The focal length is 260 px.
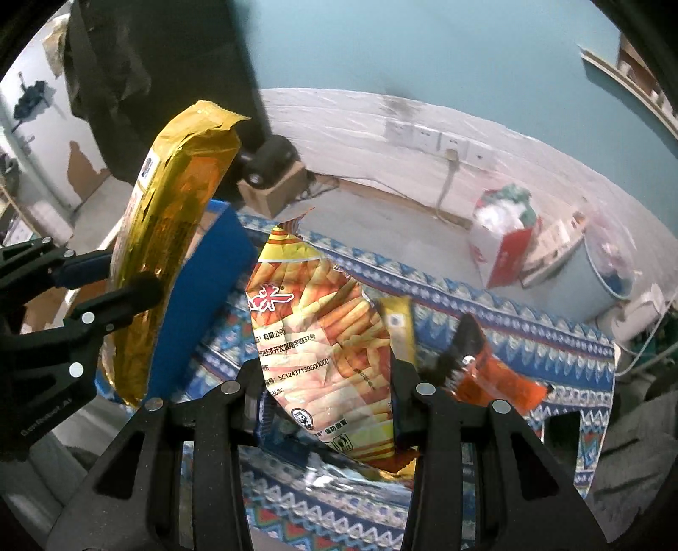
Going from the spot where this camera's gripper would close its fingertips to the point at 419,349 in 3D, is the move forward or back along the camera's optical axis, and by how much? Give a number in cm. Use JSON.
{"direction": "forward", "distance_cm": 17.7}

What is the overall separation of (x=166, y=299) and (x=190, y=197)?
6.6 cm

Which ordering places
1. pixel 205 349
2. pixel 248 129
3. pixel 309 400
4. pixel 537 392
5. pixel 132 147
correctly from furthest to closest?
pixel 248 129
pixel 132 147
pixel 205 349
pixel 537 392
pixel 309 400

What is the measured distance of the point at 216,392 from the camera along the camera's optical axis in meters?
0.07

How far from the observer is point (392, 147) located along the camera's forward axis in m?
0.75

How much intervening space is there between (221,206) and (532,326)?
1.504ft

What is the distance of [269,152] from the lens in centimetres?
87.6

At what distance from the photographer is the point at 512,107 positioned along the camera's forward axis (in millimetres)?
433

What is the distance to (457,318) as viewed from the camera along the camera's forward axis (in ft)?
1.01

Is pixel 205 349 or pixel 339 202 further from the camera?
pixel 339 202

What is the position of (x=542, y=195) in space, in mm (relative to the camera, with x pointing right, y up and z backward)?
(629, 230, -550)

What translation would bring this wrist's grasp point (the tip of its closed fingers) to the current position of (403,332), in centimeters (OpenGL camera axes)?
(8.4, -3.1, -15.6)

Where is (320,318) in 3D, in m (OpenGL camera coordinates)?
(-0.003, -0.015, -0.087)

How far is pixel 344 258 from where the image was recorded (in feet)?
1.20

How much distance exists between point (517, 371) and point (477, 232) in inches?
16.89

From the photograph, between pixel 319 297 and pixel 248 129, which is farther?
pixel 248 129

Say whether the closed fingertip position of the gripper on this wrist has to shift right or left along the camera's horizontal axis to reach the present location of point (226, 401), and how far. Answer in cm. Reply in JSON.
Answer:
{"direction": "left", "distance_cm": 3.3}

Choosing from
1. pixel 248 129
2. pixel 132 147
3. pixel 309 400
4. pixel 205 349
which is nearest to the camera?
pixel 309 400

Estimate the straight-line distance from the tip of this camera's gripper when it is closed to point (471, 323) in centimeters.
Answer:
19.5

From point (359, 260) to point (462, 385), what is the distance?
212mm

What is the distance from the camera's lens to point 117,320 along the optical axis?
9.3cm

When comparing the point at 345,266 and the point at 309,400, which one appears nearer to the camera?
the point at 309,400

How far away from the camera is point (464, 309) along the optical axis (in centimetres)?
30.7

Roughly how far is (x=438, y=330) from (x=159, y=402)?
316mm

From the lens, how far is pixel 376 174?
87.9cm

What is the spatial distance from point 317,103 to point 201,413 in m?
0.92

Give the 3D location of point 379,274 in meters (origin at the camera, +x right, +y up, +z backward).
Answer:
(0.069, 0.000, -0.349)
